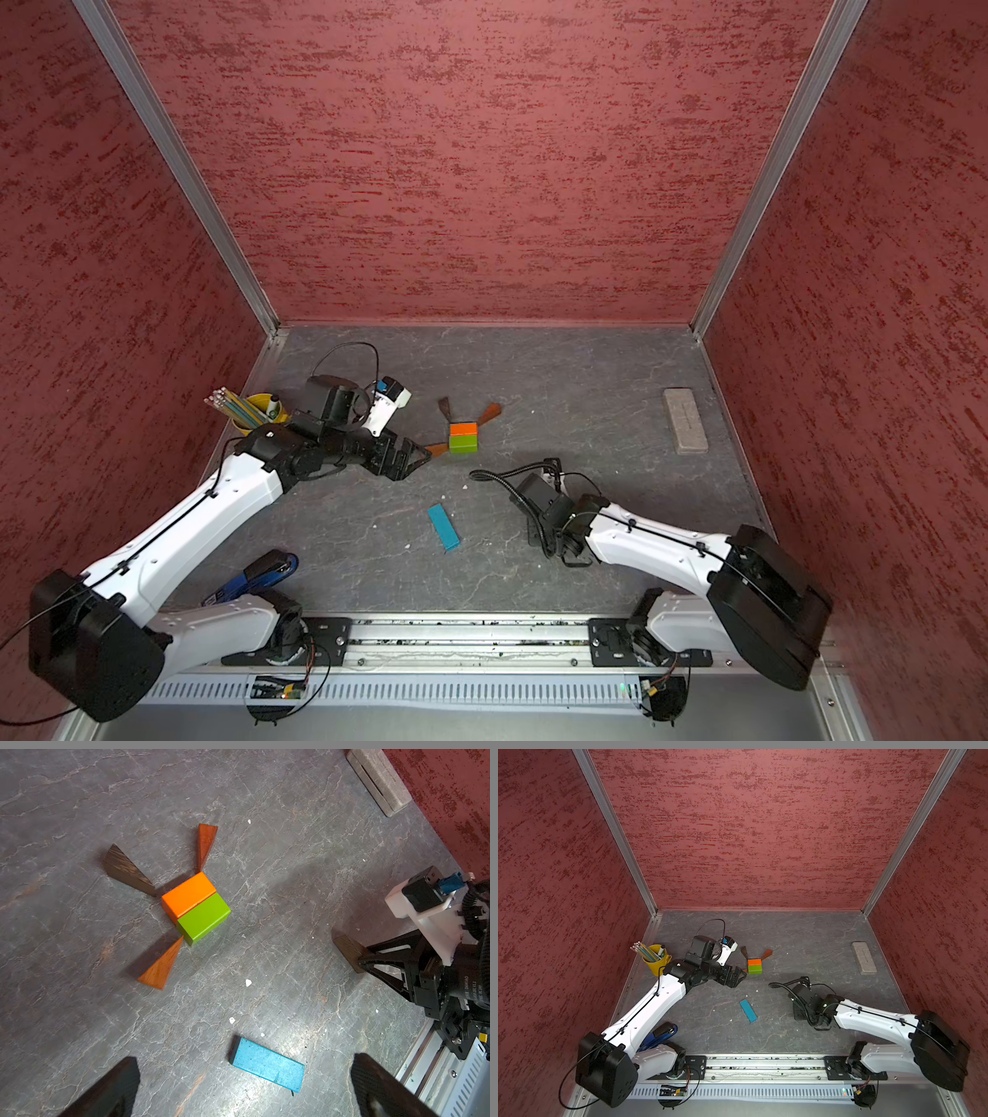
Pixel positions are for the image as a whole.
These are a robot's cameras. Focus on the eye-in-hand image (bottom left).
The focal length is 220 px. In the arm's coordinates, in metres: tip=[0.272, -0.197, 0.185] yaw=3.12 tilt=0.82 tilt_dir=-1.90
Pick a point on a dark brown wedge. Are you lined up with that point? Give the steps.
Dark brown wedge: at (124, 871)
Spot straight below the gripper: (199, 1034)
Error right in the image ≈ -0.095 m
Error up in the image ≈ 0.163 m
Image right, in the arm's axes = (cos(yaw), sin(yaw)) = (cos(3.12), sin(3.12)) = (-1.000, 0.022)
Image up, in the arm's axes = (-sin(yaw), cos(yaw)) = (-0.022, -1.000)
Move = error right × image right + error up × image up = -0.095 × (-1.000, 0.022) + 0.163 × (-0.022, -1.000) = (0.091, -0.165) m
Goal = tip + move = (0.272, -0.197) + (0.091, -0.165) = (0.363, -0.362) m
Distance to move = √(0.091² + (-0.165)²) = 0.188 m
Lined up (within 0.02 m)? 0.188 ≥ 0.02, so no
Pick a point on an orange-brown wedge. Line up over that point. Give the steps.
Orange-brown wedge: at (160, 966)
Spot straight below the gripper: (199, 1034)
Error right in the image ≈ -0.047 m
Error up in the image ≈ 0.066 m
Image right, in the arm's axes = (cos(yaw), sin(yaw)) = (cos(3.12), sin(3.12)) = (-1.000, 0.022)
Image up, in the arm's axes = (-sin(yaw), cos(yaw)) = (-0.022, -1.000)
Move = error right × image right + error up × image up = -0.047 × (-1.000, 0.022) + 0.066 × (-0.022, -1.000) = (0.046, -0.067) m
Goal = tip + move = (0.272, -0.197) + (0.046, -0.067) = (0.318, -0.264) m
Distance to move = √(0.046² + (-0.067)²) = 0.081 m
Lined up before moving (within 0.02 m)? 0.081 ≥ 0.02, so no
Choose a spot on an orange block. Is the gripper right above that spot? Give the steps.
Orange block: at (189, 894)
Spot straight below the gripper: (199, 1034)
Error right in the image ≈ -0.024 m
Error up in the image ≈ 0.148 m
Image right, in the arm's axes = (cos(yaw), sin(yaw)) = (cos(3.12), sin(3.12)) = (-1.000, 0.022)
Image up, in the arm's axes = (-sin(yaw), cos(yaw)) = (-0.022, -1.000)
Move = error right × image right + error up × image up = -0.024 × (-1.000, 0.022) + 0.148 × (-0.022, -1.000) = (0.021, -0.149) m
Goal = tip + move = (0.272, -0.197) + (0.021, -0.149) = (0.293, -0.346) m
Distance to move = √(0.021² + (-0.149)²) = 0.150 m
Lined up (within 0.02 m)? 0.150 ≥ 0.02, so no
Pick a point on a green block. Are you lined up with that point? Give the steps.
Green block: at (202, 915)
Spot straight below the gripper: (199, 1034)
Error right in the image ≈ -0.007 m
Error up in the image ≈ 0.126 m
Image right, in the arm's axes = (cos(yaw), sin(yaw)) = (cos(3.12), sin(3.12)) = (-1.000, 0.022)
Image up, in the arm's axes = (-sin(yaw), cos(yaw)) = (-0.022, -1.000)
Move = error right × image right + error up × image up = -0.007 × (-1.000, 0.022) + 0.126 × (-0.022, -1.000) = (0.004, -0.126) m
Goal = tip + move = (0.272, -0.197) + (0.004, -0.126) = (0.276, -0.323) m
Distance to move = √(0.004² + (-0.126)²) = 0.126 m
Lined up (within 0.02 m)? 0.126 ≥ 0.02, so no
